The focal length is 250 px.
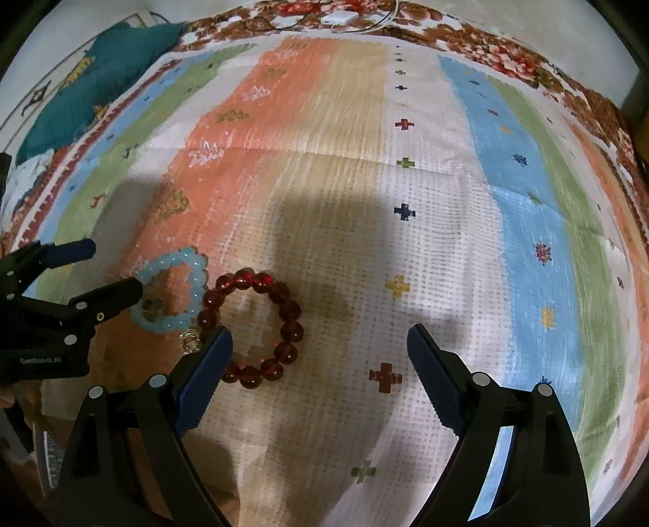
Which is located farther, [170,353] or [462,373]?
[170,353]

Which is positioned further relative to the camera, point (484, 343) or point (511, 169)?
point (511, 169)

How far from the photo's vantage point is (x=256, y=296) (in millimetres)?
153

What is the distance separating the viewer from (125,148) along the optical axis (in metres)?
0.24

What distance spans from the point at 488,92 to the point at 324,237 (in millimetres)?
416

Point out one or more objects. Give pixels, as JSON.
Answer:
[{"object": "small gold ring", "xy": [190, 339]}, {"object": "dark red bead bracelet", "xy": [254, 324]}]

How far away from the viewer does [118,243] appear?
17.3 cm

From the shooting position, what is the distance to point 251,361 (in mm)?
136

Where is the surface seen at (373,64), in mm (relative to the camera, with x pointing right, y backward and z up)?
(80, -296, 320)

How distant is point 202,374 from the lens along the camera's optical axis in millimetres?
79

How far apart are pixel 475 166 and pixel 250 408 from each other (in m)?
0.27

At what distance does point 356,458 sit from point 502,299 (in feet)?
0.46

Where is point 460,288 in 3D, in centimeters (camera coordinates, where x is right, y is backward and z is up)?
(9.2, -14.9, -1.5)

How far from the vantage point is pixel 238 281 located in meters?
0.16

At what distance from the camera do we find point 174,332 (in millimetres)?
142

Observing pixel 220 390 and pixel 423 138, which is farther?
pixel 423 138

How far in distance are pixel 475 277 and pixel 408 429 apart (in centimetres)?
10.9

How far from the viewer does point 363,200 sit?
180 millimetres
